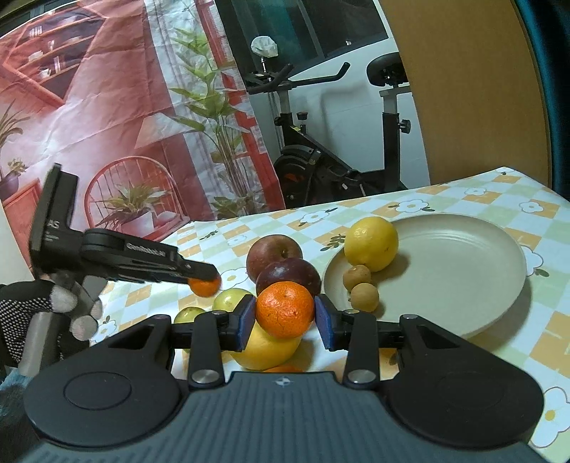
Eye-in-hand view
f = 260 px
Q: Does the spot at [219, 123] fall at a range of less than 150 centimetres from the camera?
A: yes
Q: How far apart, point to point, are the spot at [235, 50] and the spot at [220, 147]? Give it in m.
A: 0.967 metres
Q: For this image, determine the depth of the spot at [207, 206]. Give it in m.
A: 1.140 metres
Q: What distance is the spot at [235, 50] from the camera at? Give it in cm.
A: 151.2 centimetres
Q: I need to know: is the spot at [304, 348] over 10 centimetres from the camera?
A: yes
